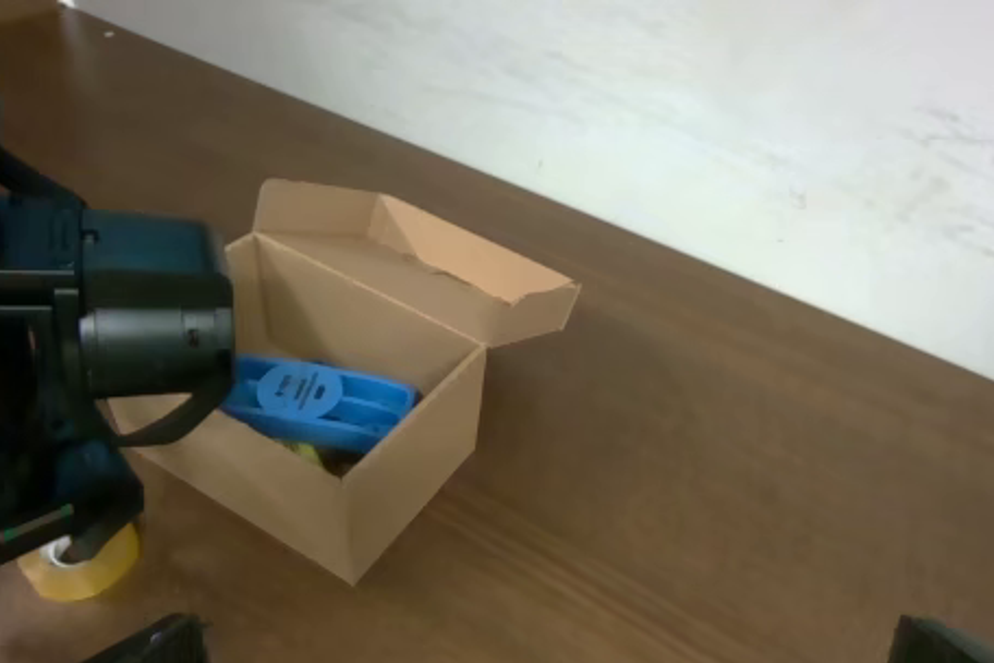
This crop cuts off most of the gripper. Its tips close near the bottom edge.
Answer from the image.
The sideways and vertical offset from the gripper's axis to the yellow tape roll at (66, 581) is 26.8 centimetres to the left and 18.2 centimetres down.
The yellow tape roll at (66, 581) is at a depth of 38.2 centimetres.
